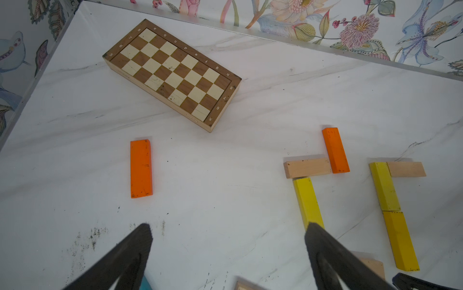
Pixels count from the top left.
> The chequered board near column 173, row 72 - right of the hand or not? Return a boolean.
false
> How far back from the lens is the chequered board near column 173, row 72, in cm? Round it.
31 cm
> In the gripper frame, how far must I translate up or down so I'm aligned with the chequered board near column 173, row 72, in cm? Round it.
up: 6 cm
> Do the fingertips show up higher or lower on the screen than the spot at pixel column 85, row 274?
higher
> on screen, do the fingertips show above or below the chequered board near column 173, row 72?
below
